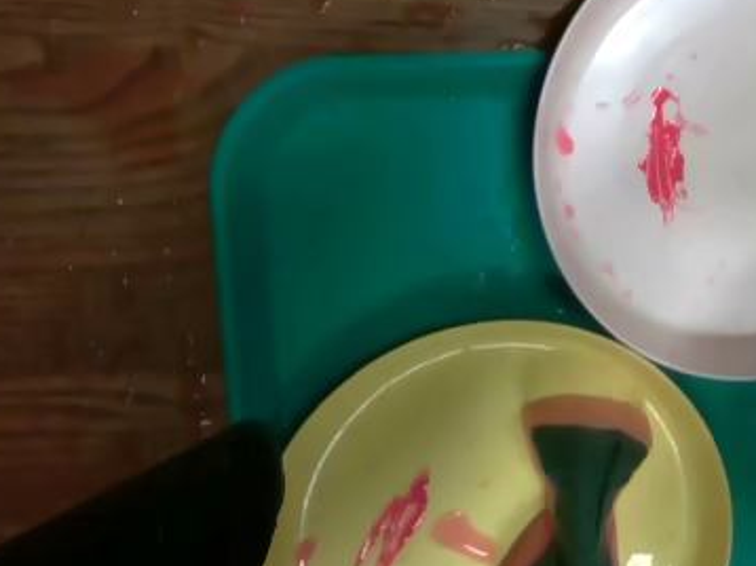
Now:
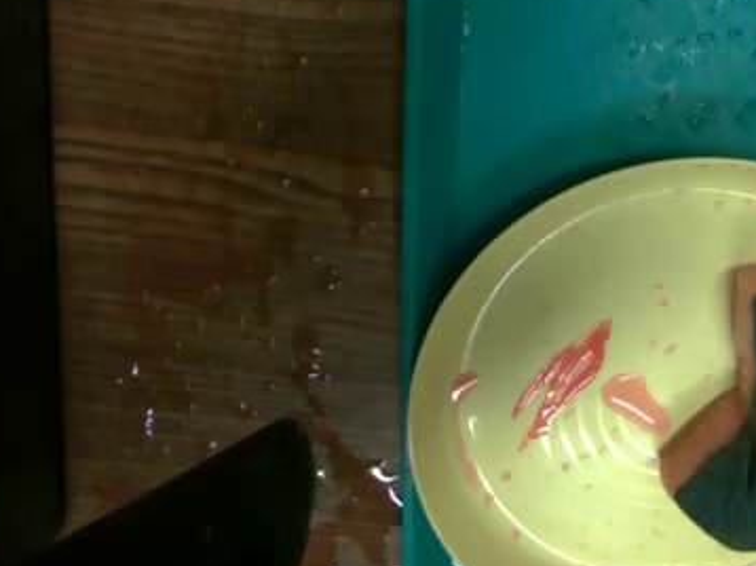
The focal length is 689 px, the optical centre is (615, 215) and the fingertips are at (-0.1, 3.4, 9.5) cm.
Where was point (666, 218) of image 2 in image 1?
[458, 374]
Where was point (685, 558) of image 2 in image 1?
out of view
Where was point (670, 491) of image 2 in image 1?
out of view
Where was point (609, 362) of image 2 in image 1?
[432, 505]
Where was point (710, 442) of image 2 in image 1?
[525, 561]
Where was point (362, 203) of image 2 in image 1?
[197, 406]
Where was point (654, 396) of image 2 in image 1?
[478, 529]
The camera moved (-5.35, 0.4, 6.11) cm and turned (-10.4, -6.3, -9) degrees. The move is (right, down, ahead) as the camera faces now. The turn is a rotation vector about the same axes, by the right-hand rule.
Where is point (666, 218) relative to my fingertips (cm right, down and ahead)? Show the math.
In image 1: (458, 374)
Lens distortion: small
Without the rotation = (458, 374) rotated by (10.4, 6.3, 9) degrees = (526, 225)
Disparity in x = 526 - 666 = -140 px
Pixels from centre = 526 - 615 = -89 px
Depth = (focal length * move right - pixels from centre * move ahead) / disparity = (689 * (-5.35) - (-89) * 6.11) / (-140) = (-3686.15 - (-543.79)) / (-140) = -3142.36 / (-140) = 22.4 cm
Right of the camera = (x - centre x) * depth / focal length = (666 - 615) * 22.4 / 689 = 1.7 cm
Down from the camera = (y - centre y) * depth / focal length = (218 - 215) * 22.4 / 689 = 0.1 cm
From the fingertips = (right, down, depth) - fingertips = (1.7, 0.1, 22.4) - (-0.1, 3.4, 9.5) = (1.8, -3.3, 12.9) cm
Between the fingers? no
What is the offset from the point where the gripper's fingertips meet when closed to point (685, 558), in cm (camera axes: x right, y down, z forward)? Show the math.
In image 1: out of view, so can't triangulate
Depth: about 26.5 cm
Right of the camera = (x - centre x) * depth / focal length = (685 - 615) * 26.5 / 689 = 2.7 cm
Down from the camera = (y - centre y) * depth / focal length = (558 - 215) * 26.5 / 689 = 13.2 cm
From the fingertips = (right, down, depth) - fingertips = (2.7, 13.2, 26.5) - (-0.1, 3.4, 9.5) = (2.8, 9.8, 17.0) cm
Between the fingers? no
